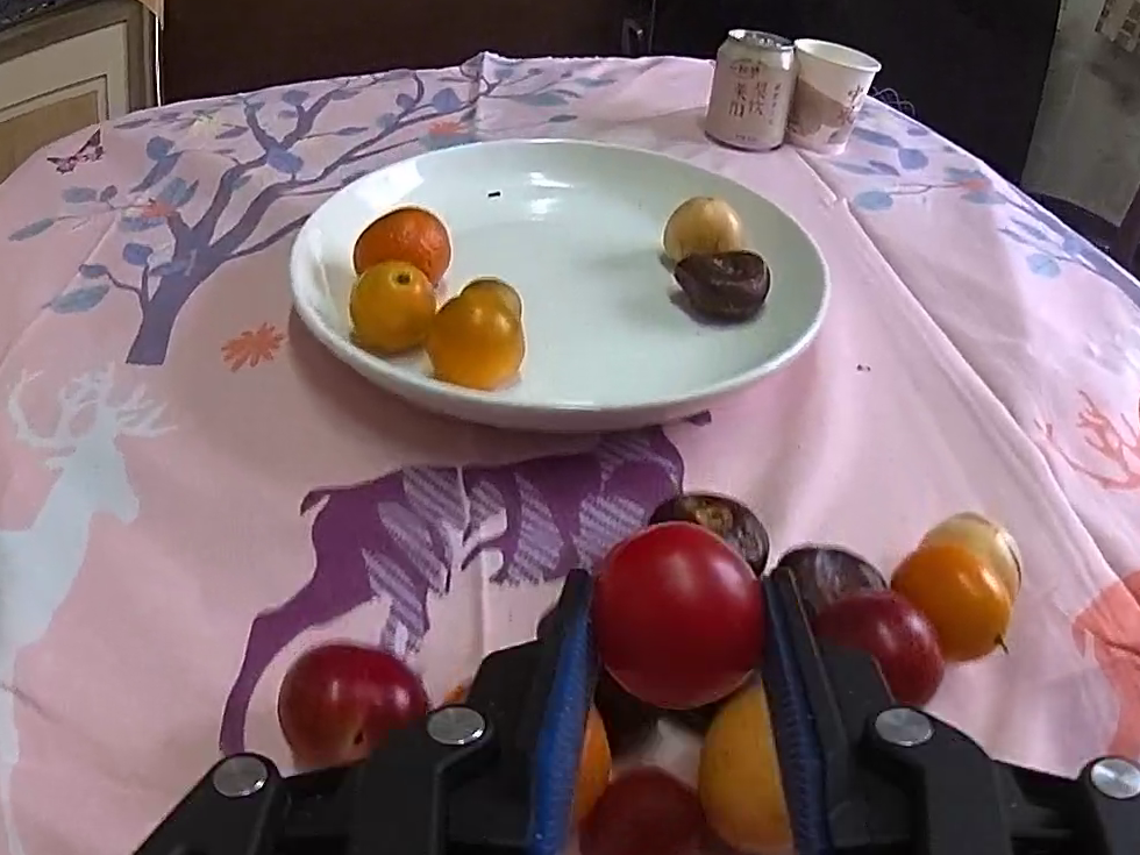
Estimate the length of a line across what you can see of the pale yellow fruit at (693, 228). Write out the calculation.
True span ≈ 3.9 cm
Endpoints: (664, 235), (738, 218)
Apparent span = sqrt((738 - 664)^2 + (235 - 218)^2) = 76 px
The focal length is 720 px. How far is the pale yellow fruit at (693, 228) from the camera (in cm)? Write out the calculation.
Distance = focal length * true span / apparent span = 720 * 3.9 / 76 = 36.9 cm
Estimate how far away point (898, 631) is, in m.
0.175
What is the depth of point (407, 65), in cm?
105.2
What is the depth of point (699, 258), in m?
0.341
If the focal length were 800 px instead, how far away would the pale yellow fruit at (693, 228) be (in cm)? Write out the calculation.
Distance = focal length * true span / apparent span = 800 * 3.9 / 76 = 41.1 cm
